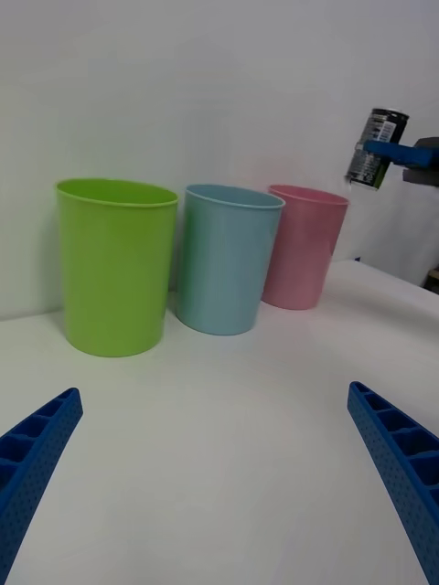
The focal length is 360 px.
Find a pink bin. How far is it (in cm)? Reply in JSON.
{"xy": [308, 232], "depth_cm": 62.6}
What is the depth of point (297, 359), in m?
0.547
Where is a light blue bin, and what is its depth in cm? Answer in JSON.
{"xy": [226, 249], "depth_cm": 51.5}
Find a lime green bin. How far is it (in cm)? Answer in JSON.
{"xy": [116, 254], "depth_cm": 42.8}
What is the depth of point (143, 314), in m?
0.482
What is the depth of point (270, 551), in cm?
29.2
